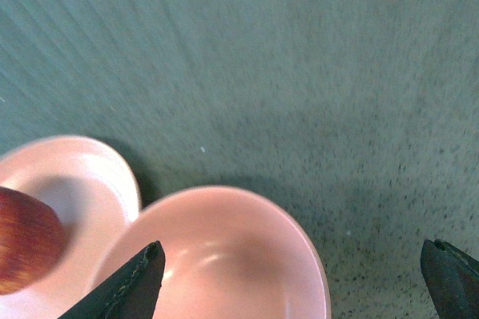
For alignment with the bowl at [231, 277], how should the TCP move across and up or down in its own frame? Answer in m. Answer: Aligning the claw with the bowl at [231, 277] in the gripper frame takes 0.025 m left and 0.097 m down.
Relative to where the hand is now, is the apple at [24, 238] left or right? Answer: From the hand's current position, the apple at [24, 238] is to the left.
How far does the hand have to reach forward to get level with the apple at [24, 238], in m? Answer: Along the gripper's pointing direction, the apple at [24, 238] lies ahead of the fingertips by 0.090 m.
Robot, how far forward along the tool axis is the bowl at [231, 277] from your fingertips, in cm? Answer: Only counting the approach direction, the bowl at [231, 277] is forward of the fingertip plane by 7.6 cm.
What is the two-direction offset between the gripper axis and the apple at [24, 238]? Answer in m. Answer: Aligning the claw with the apple at [24, 238] in the gripper frame takes 0.168 m left and 0.075 m down.
